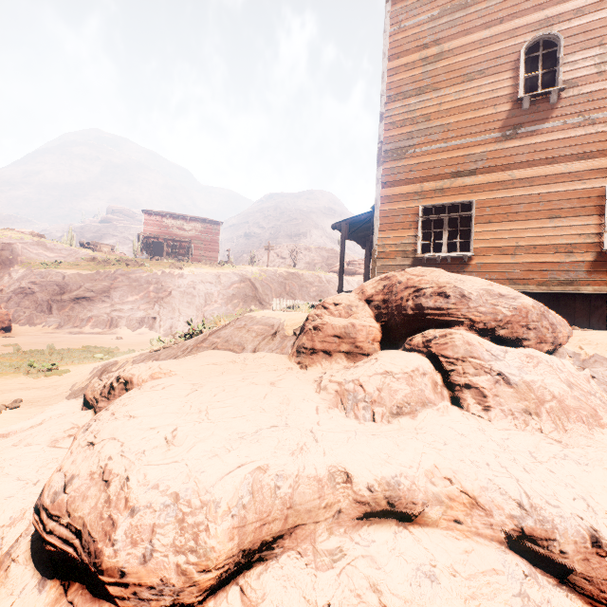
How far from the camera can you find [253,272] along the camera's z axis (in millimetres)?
30703

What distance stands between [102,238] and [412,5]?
7495 centimetres

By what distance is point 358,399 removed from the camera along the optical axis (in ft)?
9.07

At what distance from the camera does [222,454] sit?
1659mm

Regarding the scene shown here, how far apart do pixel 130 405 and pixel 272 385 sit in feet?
3.96

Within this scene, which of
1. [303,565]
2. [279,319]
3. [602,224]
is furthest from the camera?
[602,224]

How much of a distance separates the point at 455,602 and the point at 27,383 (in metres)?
11.0

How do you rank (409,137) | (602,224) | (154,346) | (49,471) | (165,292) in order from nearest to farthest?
(49,471)
(602,224)
(409,137)
(154,346)
(165,292)

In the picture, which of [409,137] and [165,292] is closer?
[409,137]

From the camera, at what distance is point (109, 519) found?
1354mm

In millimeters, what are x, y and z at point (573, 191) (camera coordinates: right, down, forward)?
(6414, -2672, 7215)

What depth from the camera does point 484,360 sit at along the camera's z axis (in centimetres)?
293

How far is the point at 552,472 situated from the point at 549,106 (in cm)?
922

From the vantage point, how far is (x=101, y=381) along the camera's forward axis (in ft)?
14.4

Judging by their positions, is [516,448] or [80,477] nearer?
[80,477]

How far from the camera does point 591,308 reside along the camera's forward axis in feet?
23.1

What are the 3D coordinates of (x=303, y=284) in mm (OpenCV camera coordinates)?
(47, -1940, 30281)

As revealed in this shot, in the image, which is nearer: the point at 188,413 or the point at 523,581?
the point at 523,581

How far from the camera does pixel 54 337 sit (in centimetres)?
1816

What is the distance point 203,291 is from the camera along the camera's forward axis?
26125 mm

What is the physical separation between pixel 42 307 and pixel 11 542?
2683 cm

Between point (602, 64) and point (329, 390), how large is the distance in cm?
1017

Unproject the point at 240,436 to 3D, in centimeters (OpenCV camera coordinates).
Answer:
(-39, 83, 188)
